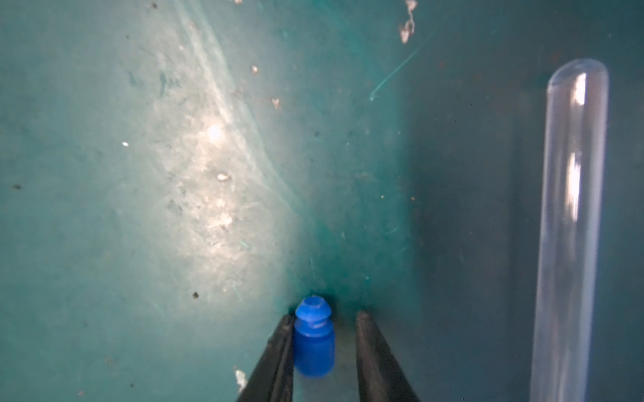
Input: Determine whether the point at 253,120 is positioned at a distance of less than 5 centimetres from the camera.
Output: no
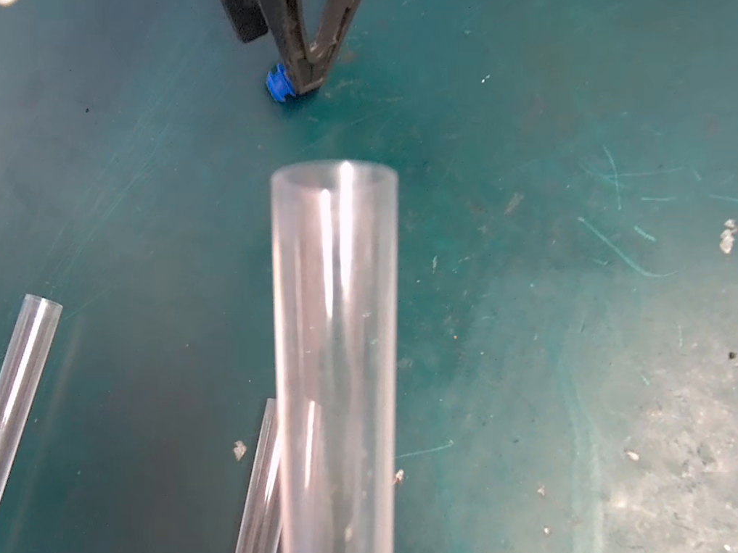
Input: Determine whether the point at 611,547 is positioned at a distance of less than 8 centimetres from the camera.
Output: no
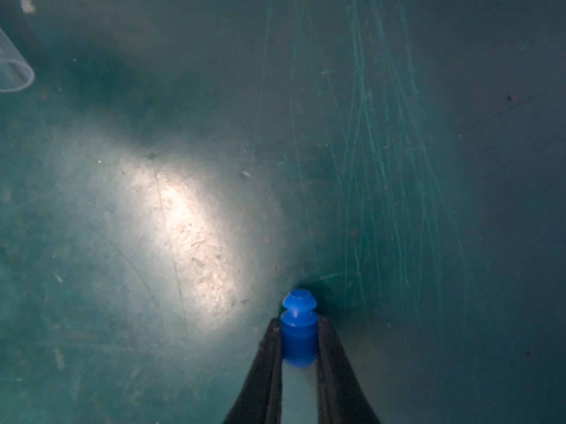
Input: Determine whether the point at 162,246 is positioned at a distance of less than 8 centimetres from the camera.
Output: no
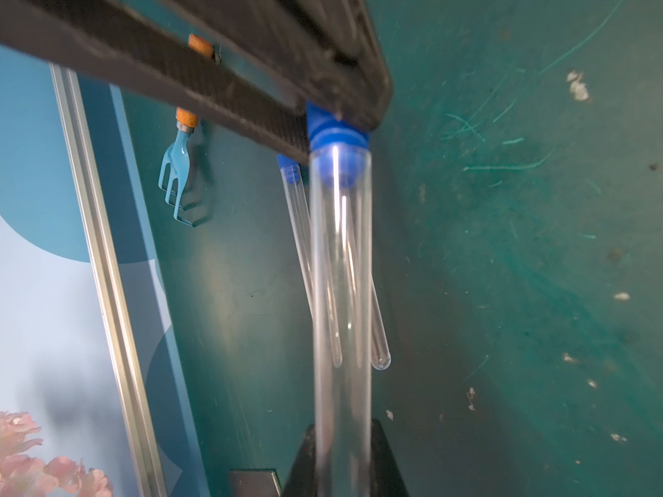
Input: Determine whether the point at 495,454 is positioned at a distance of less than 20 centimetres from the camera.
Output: yes
